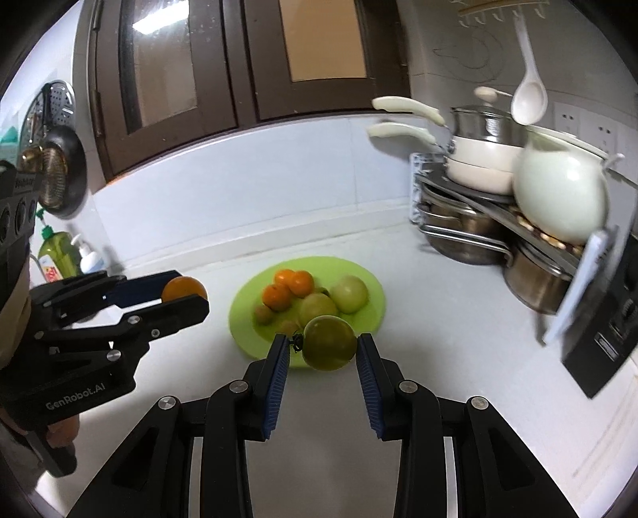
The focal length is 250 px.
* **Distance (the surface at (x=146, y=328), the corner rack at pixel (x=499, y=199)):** 0.431 metres.
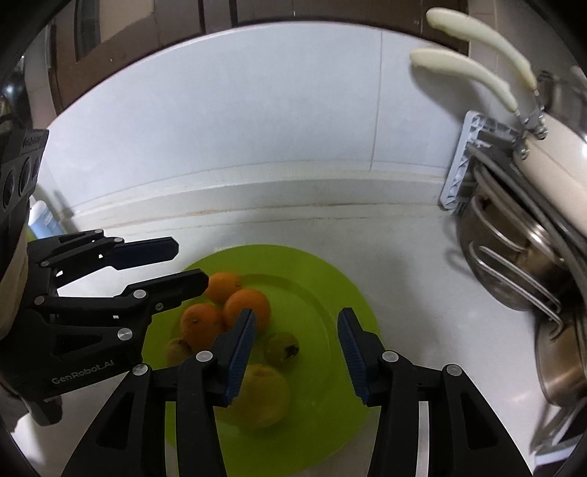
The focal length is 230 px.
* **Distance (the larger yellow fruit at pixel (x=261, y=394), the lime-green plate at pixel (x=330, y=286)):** 0.119 metres.
